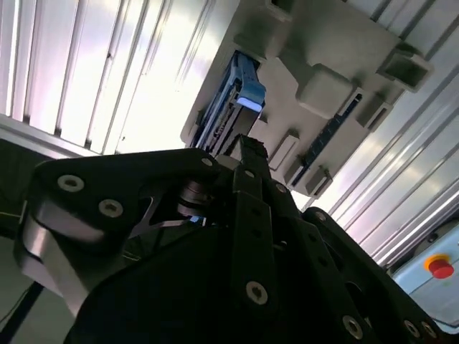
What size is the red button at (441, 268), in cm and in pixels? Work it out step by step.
Physical size ≈ 2.9 cm
Edge pixels: (433, 276), (448, 262)
Apparent size = √((448 - 433)² + (276 - 262)²) = 21 px
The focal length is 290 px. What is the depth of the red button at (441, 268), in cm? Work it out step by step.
Depth = focal length · physical size / apparent size = 290 · 2.9 / 21 = 40.0 cm
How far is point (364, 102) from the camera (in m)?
0.335
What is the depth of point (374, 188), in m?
0.408
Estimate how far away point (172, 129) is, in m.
0.368
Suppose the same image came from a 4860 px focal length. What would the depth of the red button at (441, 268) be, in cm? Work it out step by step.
Depth = focal length · physical size / apparent size = 4860 · 2.9 / 21 = 671.1 cm
